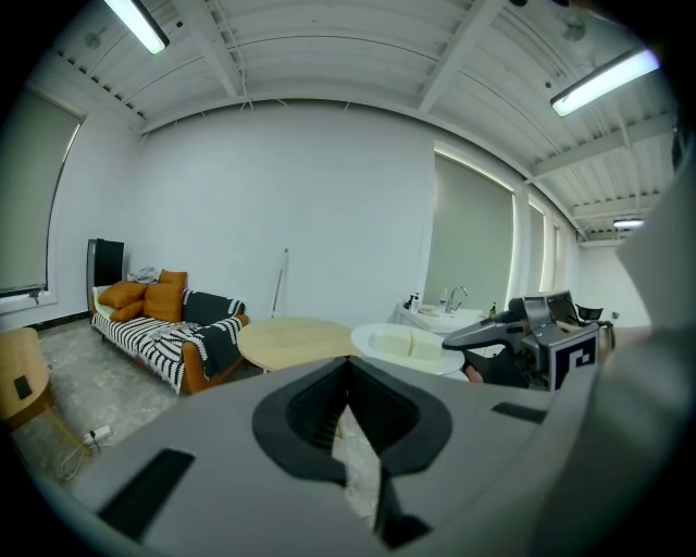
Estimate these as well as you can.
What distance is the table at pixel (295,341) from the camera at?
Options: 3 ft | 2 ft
2 ft
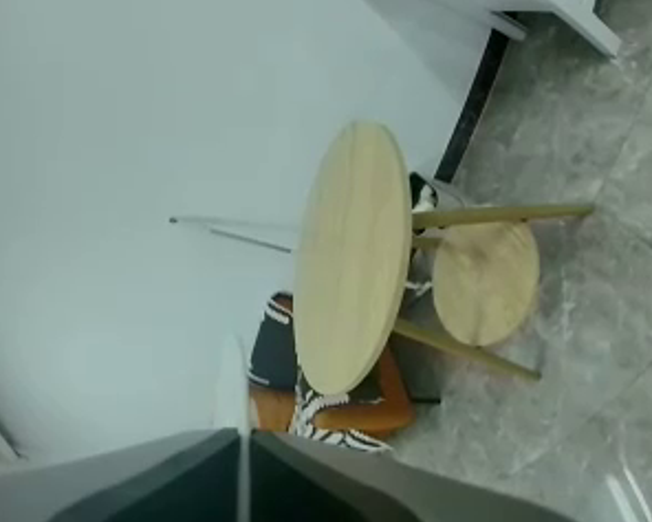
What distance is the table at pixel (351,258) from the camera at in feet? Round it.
2 ft
